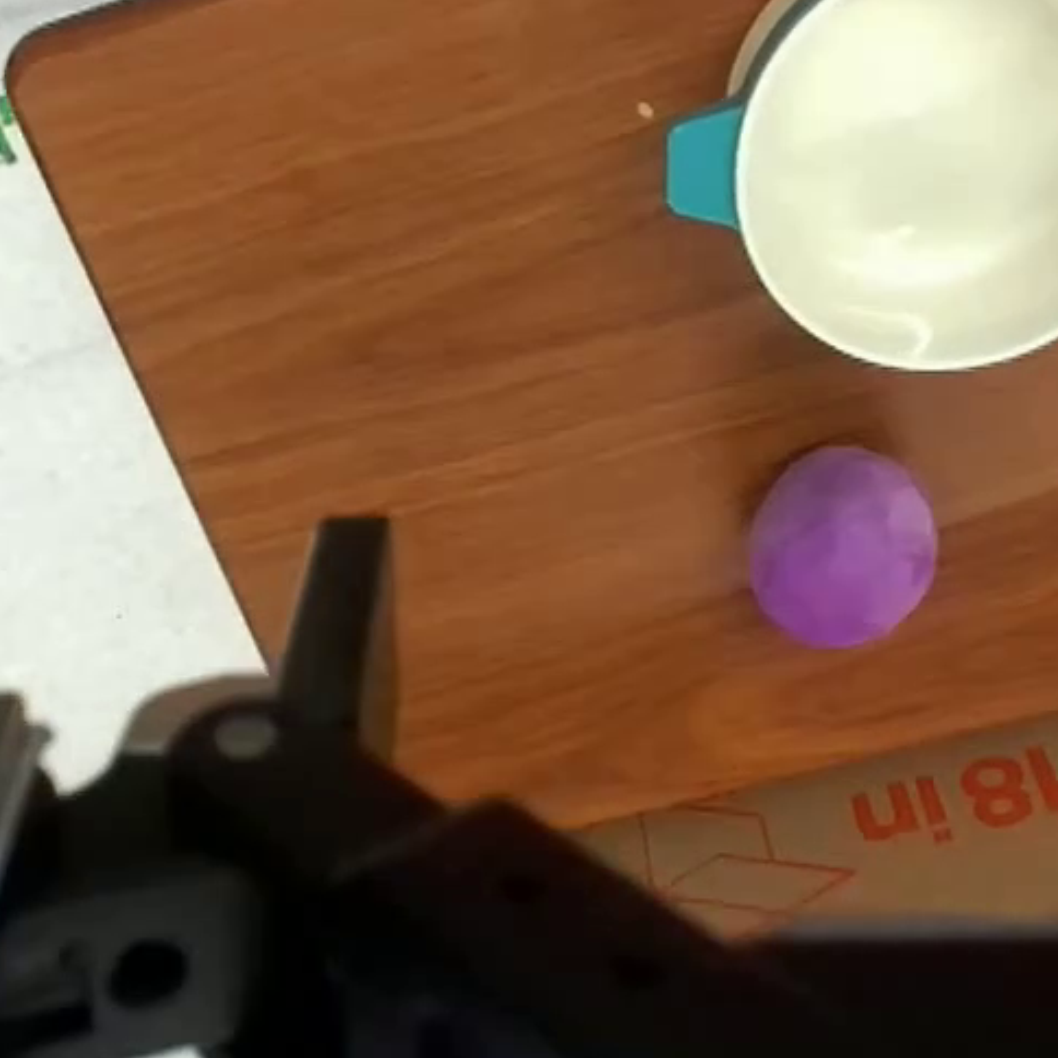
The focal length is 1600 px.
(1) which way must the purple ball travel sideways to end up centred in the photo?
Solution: Left
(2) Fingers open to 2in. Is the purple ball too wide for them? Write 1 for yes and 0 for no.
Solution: 1
